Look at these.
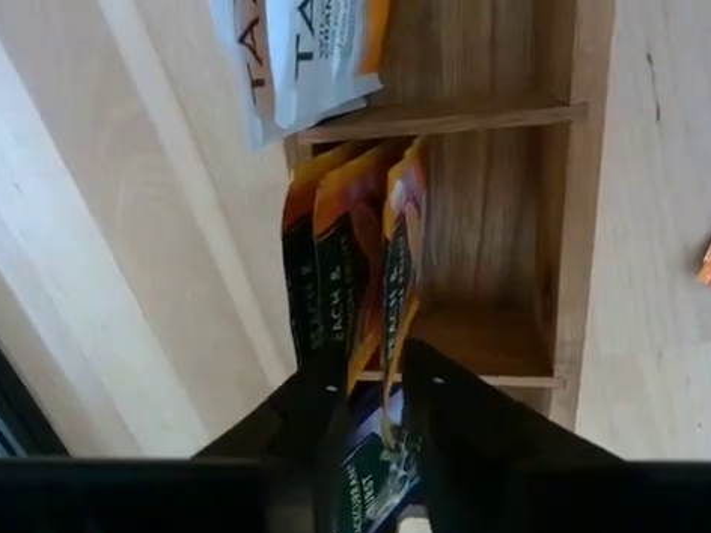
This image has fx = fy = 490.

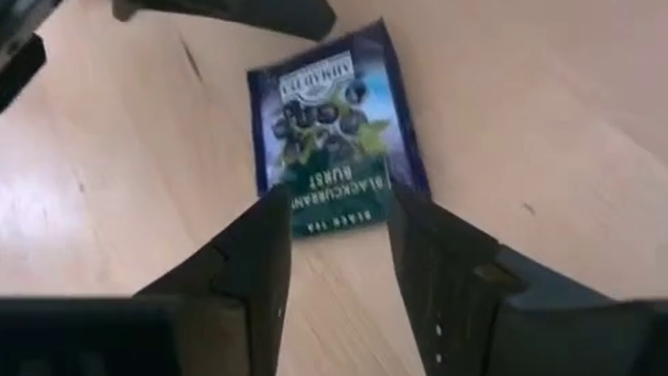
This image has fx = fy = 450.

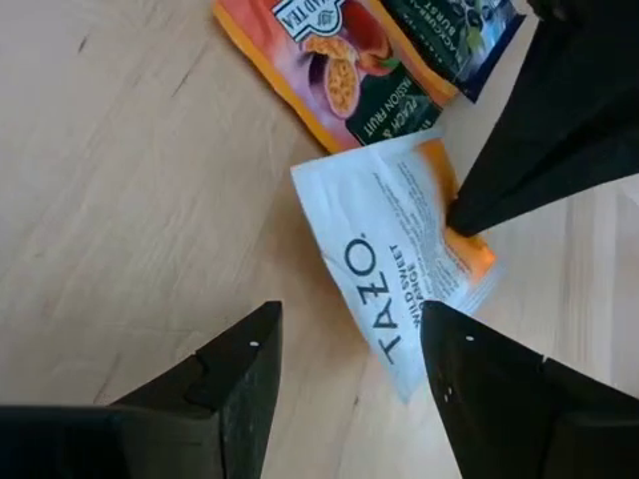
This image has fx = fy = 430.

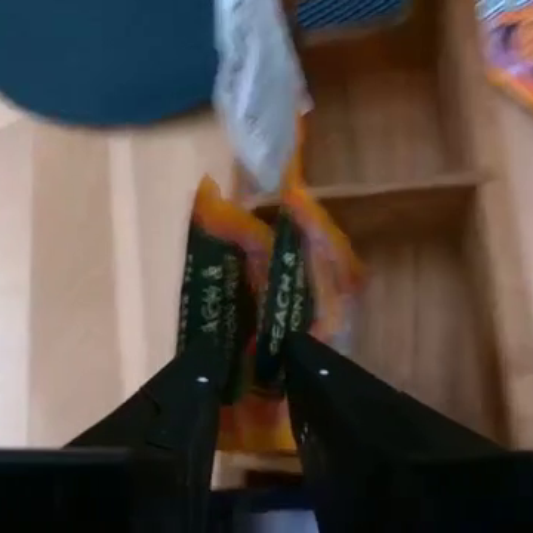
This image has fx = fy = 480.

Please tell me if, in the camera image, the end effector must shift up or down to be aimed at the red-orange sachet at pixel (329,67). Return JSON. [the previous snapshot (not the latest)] {"value": "up"}
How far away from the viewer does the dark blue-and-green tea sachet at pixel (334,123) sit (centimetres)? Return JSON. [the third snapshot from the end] {"value_cm": 16.2}
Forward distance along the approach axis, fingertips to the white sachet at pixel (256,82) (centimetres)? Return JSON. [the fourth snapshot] {"value_cm": 5.9}
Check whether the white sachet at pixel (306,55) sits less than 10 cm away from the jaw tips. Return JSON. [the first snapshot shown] {"value": true}
